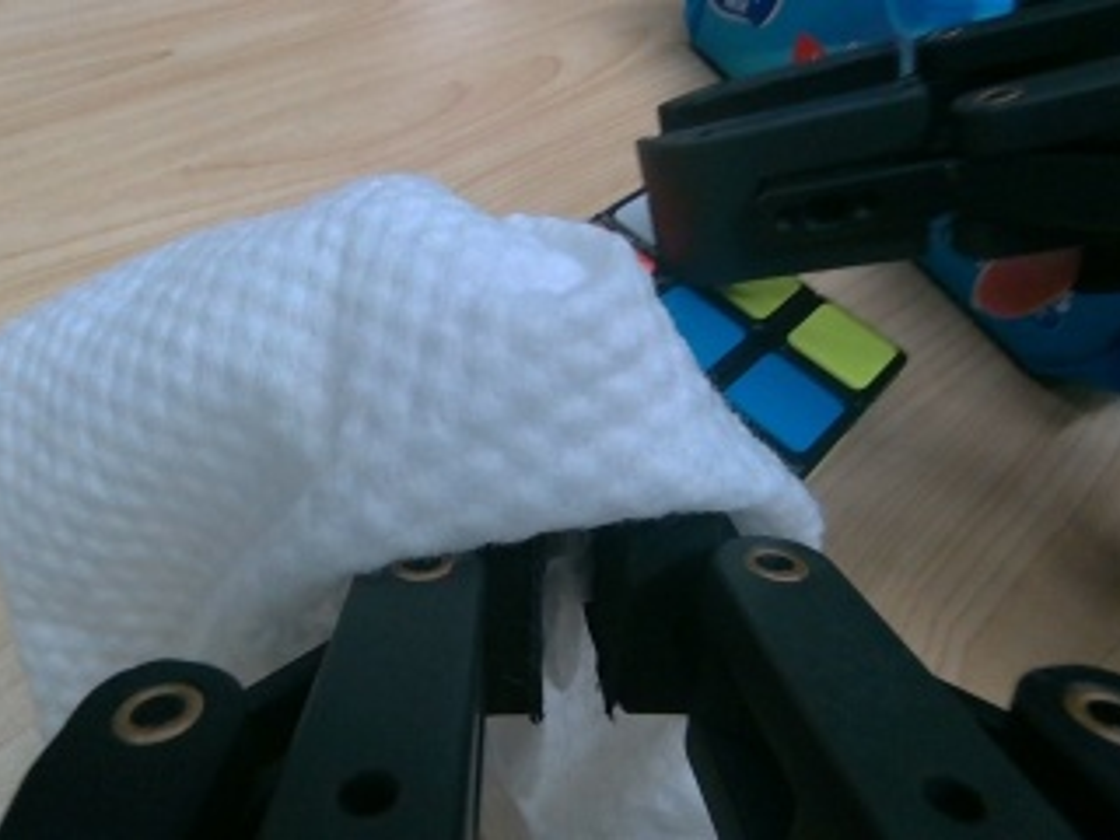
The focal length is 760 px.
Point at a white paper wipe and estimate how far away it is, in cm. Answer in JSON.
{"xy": [376, 379], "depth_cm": 7.4}
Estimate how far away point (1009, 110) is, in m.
0.087
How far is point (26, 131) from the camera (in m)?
0.212
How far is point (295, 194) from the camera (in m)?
0.211
